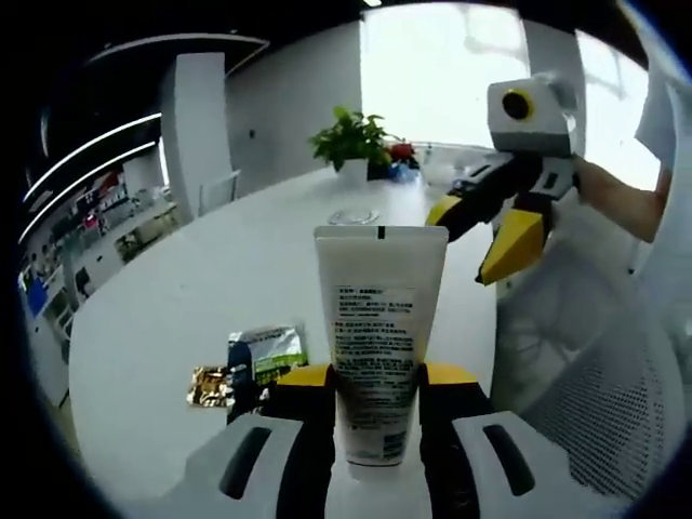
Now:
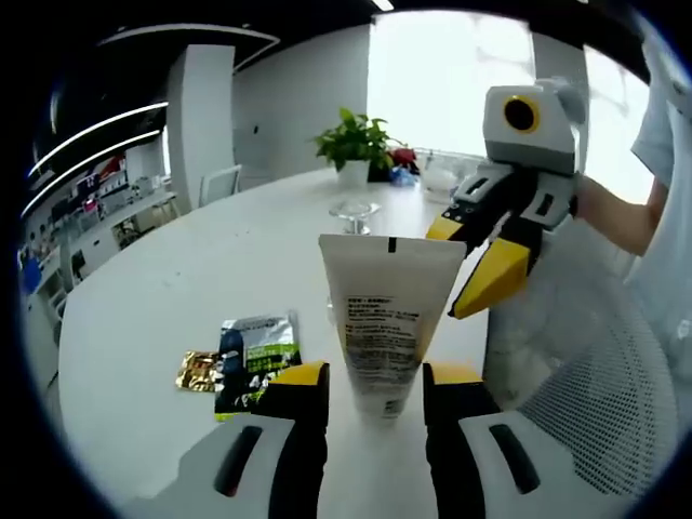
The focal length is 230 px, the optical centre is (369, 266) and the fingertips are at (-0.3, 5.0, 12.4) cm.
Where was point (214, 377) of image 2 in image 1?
[224, 392]
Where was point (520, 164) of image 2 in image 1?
[520, 151]
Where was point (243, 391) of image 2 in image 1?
[254, 405]
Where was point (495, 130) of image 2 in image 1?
[496, 122]
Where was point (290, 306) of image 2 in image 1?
[295, 314]
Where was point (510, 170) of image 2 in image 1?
[511, 156]
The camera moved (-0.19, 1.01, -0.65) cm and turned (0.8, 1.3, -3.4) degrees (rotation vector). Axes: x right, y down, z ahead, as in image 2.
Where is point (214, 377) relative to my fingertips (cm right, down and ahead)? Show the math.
Same point in image 1: (224, 392)
Lens distortion: too large to triangulate
Estimated depth ≈ 20.5 cm
Right of the camera ≈ -18.7 cm
Down from the camera ≈ 13.5 cm
From the fingertips = (right, down, depth) - fingertips = (-18.7, 13.5, 20.5) - (-0.3, 5.0, 12.4) = (-18.4, 8.5, 8.1) cm
Would the fingertips close on that exact spot? no
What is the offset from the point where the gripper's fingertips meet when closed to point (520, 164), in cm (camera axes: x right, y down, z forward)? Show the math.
Same point in image 1: (520, 151)
Lens distortion: too large to triangulate
Estimated depth ≈ 13.5 cm
Right of the camera ≈ 11.5 cm
Down from the camera ≈ -7.7 cm
From the fingertips = (right, down, depth) - fingertips = (11.5, -7.7, 13.5) - (-0.3, 5.0, 12.4) = (11.8, -12.7, 1.1) cm
Would the fingertips close on that exact spot? no
